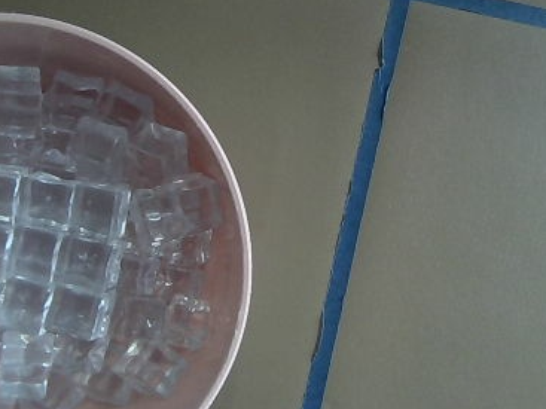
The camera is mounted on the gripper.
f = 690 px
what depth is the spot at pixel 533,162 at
Around 36.6 cm.
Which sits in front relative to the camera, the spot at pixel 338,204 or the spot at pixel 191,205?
The spot at pixel 191,205.
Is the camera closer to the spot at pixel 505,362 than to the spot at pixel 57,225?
No.
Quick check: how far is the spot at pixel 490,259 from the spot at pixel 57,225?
Around 22.3 cm.
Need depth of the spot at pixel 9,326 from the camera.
Around 32.8 cm.
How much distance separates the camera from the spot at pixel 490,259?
Around 37.2 cm.
